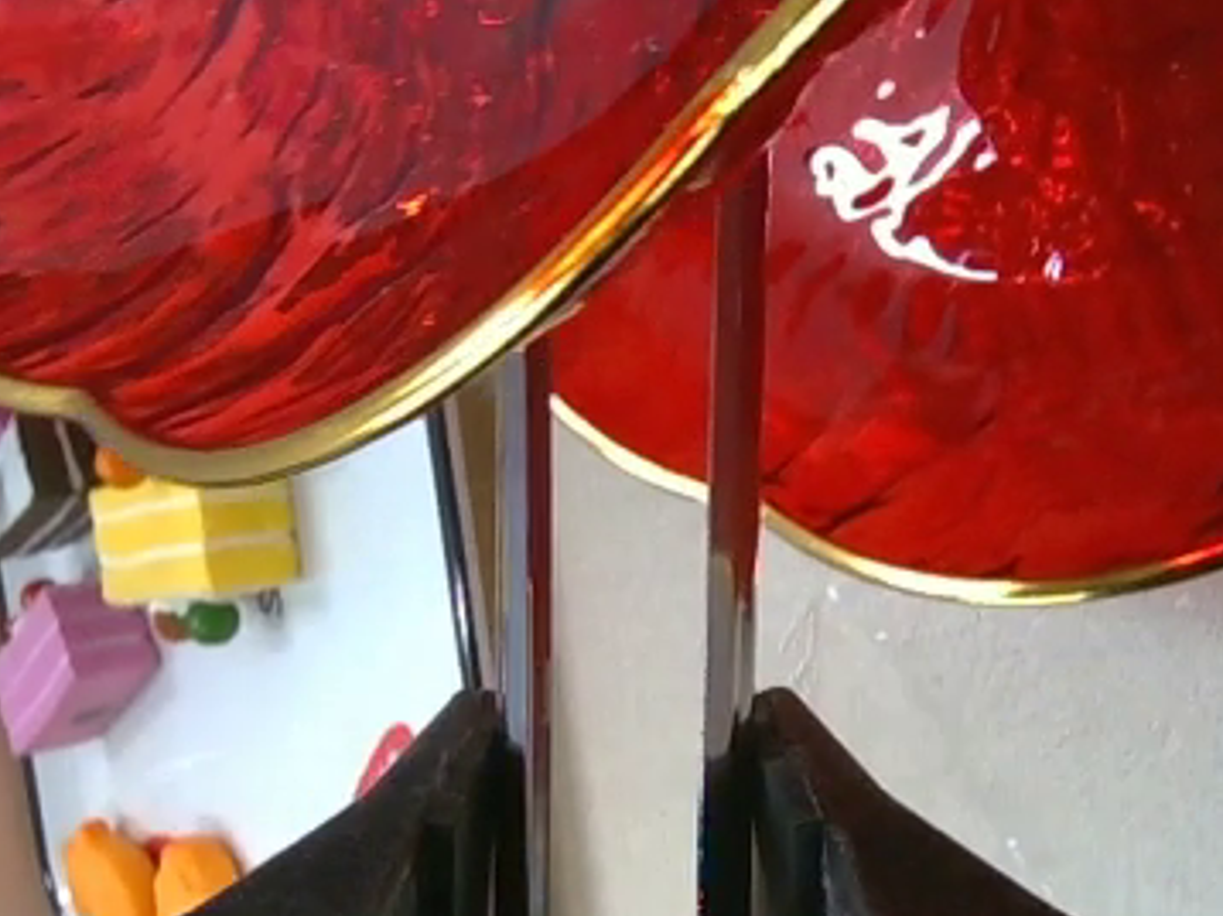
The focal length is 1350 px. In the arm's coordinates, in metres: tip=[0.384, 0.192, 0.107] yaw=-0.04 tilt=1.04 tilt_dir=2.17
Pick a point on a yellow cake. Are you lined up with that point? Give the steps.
Yellow cake: pixel (179, 541)
Going straight down, the gripper lands at: (1040, 620)
Gap right in the picture ~ -0.219 m
Gap up in the picture ~ 0.000 m
Picture right, in the arm's axes = (cos(yaw), sin(yaw)) = (cos(-0.04), sin(-0.04)) = (0.999, -0.040)
Picture up, in the arm's axes = (-sin(yaw), cos(yaw)) = (0.040, 0.999)
Move = gap right * picture right + gap up * picture up = -0.219 * (0.999, -0.040) + 0.000 * (0.040, 0.999) = (-0.219, 0.009) m
Target = tip + move = (0.384, 0.192) + (-0.219, 0.009) = (0.165, 0.201) m
Distance to move = sqrt((-0.219)**2 + 0.009**2) = 0.219 m
Lined up (within 0.02 m)? 0.219 >= 0.02, so no
